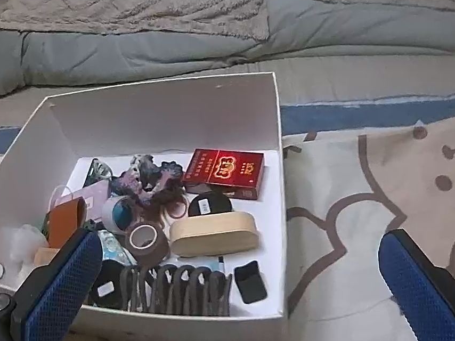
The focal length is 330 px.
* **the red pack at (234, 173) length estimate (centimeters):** 9.0
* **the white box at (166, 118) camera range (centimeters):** 40.3
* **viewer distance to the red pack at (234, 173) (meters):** 0.377
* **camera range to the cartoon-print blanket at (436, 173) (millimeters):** 366
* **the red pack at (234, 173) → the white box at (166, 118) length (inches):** 4.4
